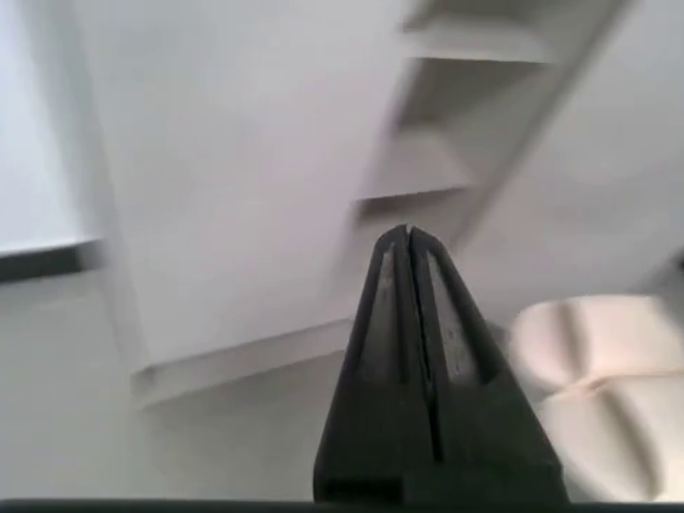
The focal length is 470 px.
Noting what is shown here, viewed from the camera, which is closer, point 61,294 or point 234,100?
point 234,100

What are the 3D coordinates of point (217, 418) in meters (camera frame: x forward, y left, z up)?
(0.568, 0.153, -0.197)

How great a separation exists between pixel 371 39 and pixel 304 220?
13.5 cm

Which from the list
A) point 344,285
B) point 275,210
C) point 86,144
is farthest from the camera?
point 344,285

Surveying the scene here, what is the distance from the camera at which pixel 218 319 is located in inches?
15.32

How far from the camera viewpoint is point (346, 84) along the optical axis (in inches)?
11.17

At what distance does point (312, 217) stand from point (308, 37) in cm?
13.4

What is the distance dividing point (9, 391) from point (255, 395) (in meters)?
0.31

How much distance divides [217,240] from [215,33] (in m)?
0.14

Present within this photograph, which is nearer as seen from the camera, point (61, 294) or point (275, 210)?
point (275, 210)

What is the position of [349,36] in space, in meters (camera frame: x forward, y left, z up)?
(0.263, -0.004, 0.125)

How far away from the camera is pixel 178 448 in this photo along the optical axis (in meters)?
0.59

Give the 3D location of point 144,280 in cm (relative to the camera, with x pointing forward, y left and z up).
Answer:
(31.8, 13.3, -1.6)

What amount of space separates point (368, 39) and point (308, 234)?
0.15 meters

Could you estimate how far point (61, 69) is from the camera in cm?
21.1

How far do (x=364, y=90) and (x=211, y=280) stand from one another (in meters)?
0.17

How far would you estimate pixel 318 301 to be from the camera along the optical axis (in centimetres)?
43.9

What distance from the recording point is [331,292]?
1.443 feet

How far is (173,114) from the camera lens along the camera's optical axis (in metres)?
0.25

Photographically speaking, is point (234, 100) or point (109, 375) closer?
point (234, 100)

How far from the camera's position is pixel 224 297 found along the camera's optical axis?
37.0 cm

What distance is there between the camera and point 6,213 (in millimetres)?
488

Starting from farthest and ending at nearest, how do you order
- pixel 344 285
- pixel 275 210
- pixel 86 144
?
pixel 344 285
pixel 275 210
pixel 86 144
